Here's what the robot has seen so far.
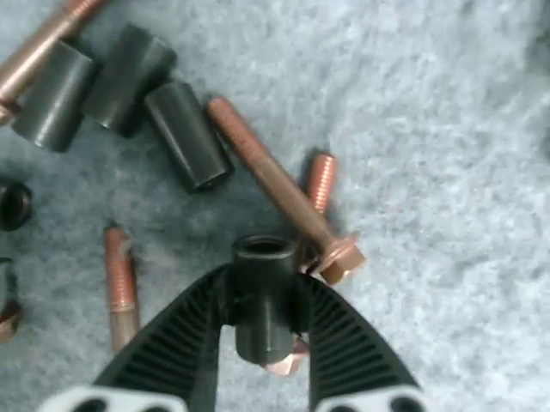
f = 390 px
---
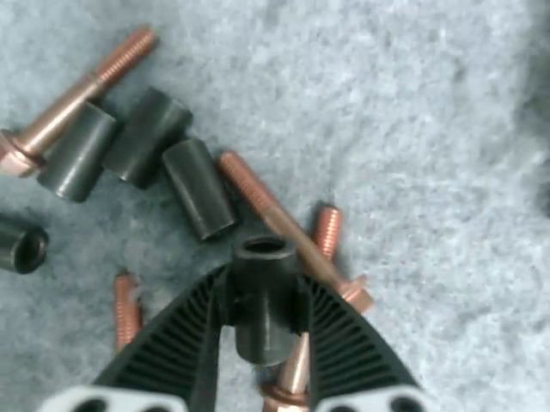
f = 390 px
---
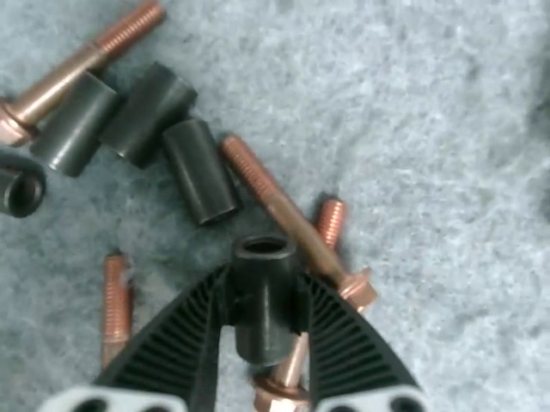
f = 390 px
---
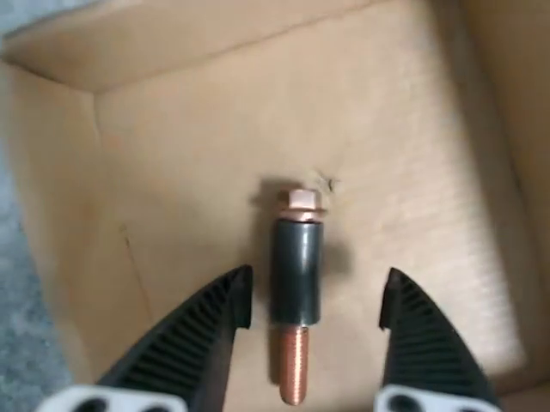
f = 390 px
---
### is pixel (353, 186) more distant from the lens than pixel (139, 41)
yes

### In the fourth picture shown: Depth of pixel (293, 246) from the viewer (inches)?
Depth: 5.0 inches.

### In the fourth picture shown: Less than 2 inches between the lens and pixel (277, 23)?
no

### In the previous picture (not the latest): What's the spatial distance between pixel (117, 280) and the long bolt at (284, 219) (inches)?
Close to 2.4 inches.

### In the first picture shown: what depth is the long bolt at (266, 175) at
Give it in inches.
Roughly 5.0 inches.

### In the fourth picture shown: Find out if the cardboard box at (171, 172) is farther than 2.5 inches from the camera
yes

